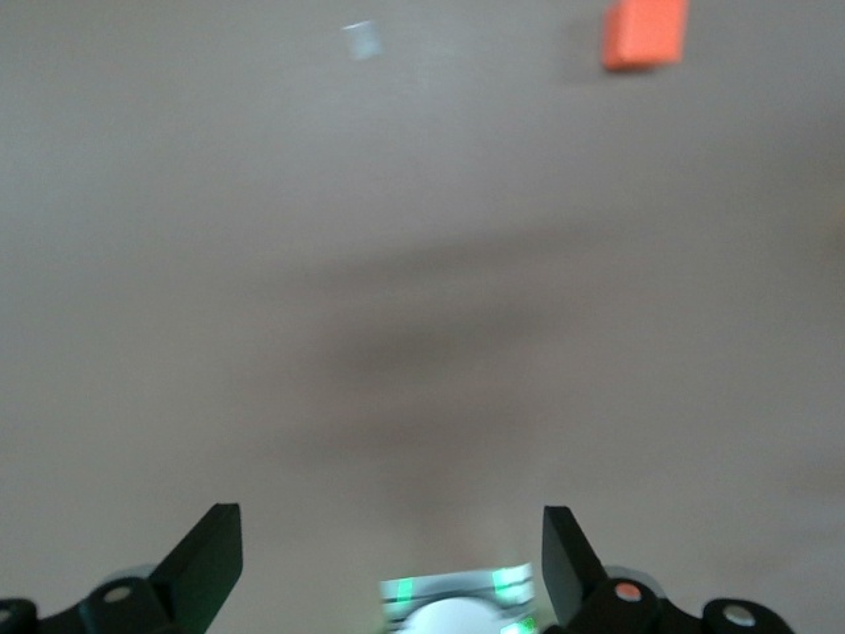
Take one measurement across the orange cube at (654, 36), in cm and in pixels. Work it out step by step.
True size ≈ 7.0 cm
Edge pixels: (602, 36), (683, 36)
Size in the image = 683 − 602 = 81 px
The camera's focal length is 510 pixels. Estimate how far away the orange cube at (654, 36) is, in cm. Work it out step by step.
Depth = focal length × true size / size in the image = 510 × 7.0 / 81 = 44.1 cm
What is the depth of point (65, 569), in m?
0.676
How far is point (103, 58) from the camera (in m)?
0.465
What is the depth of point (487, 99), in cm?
48.4
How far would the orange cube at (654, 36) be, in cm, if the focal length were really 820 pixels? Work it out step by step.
Depth = focal length × true size / size in the image = 820 × 7.0 / 81 = 70.9 cm
